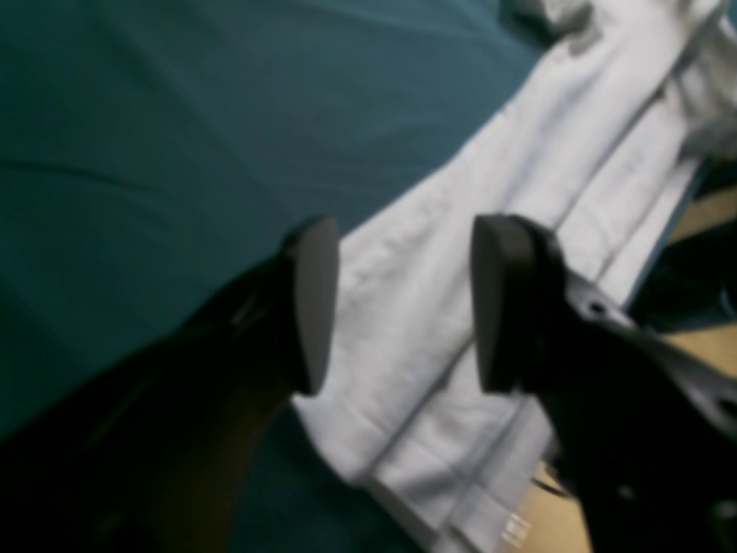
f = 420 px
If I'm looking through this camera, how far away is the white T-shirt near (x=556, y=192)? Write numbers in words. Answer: Thirty-two centimetres
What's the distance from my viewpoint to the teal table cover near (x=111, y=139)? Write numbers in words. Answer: Twenty-five centimetres
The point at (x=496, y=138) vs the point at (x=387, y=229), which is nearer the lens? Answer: The point at (x=387, y=229)
